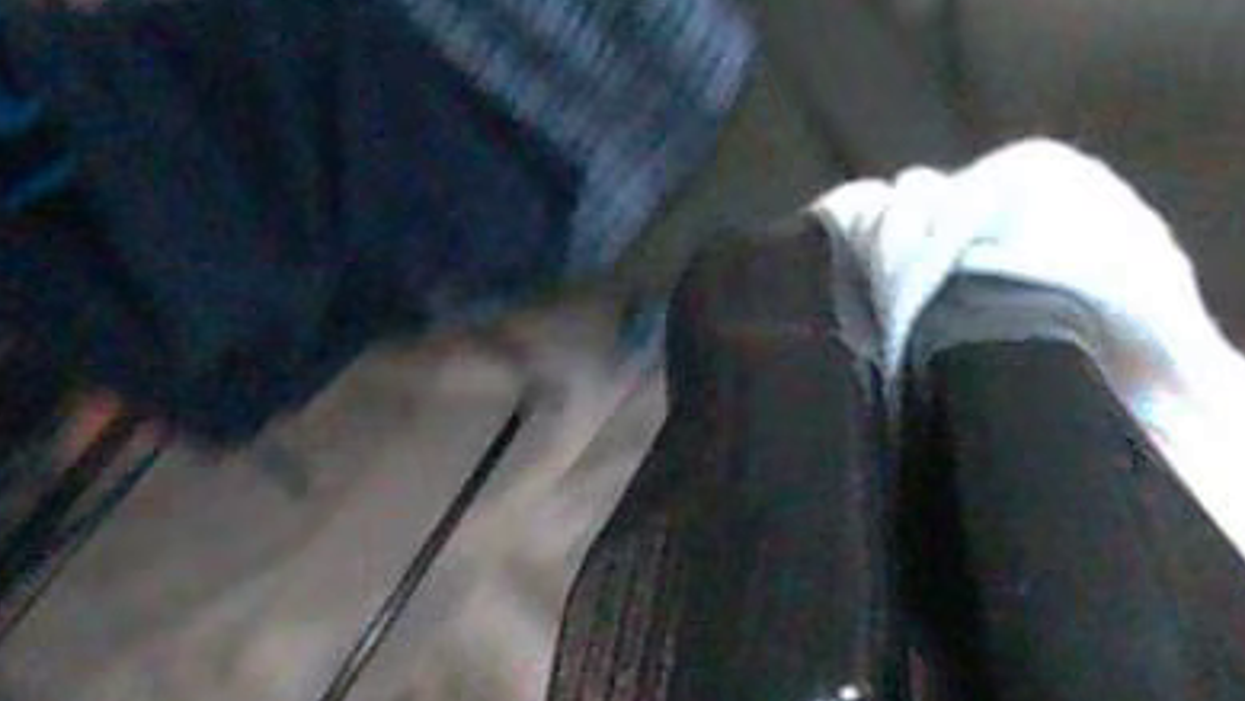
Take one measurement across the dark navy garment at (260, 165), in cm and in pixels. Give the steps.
Actual size: about 30.5 cm
Opposite edges: (73, 364), (402, 15)
Apparent size = sqrt((402 - 73)^2 + (364 - 15)^2) = 480 px
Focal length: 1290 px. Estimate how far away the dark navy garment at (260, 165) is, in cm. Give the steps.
Distance from the camera = focal length * actual size / apparent size = 1290 * 30.5 / 480 = 82.0 cm
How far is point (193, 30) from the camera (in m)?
0.785
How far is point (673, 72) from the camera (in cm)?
93.3
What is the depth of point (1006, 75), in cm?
92.5
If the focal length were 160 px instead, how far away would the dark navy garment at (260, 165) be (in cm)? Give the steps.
Distance from the camera = focal length * actual size / apparent size = 160 * 30.5 / 480 = 10.2 cm
